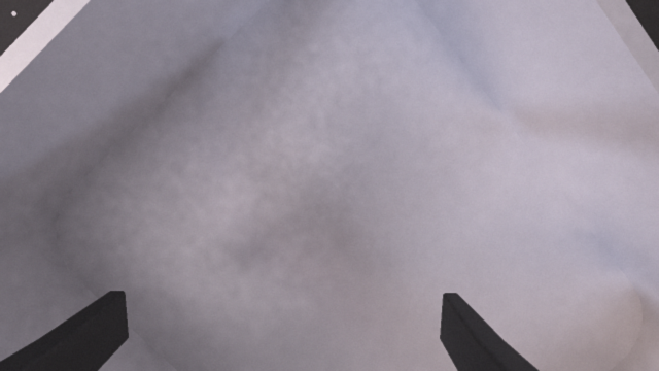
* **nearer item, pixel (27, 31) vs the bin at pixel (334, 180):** Pixel (27, 31)
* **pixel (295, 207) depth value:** 13.9 cm
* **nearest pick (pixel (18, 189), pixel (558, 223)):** Pixel (18, 189)
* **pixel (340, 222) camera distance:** 14.0 cm
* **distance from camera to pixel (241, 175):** 13.6 cm
